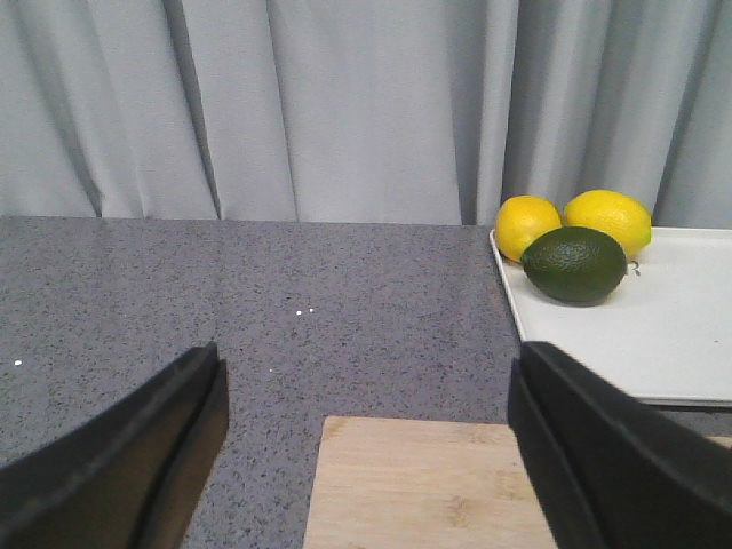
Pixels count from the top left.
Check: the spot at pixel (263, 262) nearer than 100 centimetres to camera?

yes

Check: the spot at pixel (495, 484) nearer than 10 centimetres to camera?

no

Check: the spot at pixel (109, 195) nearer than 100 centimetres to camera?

yes

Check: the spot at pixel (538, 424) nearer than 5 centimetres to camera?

no

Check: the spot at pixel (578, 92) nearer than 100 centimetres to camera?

yes

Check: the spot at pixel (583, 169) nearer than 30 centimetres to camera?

no

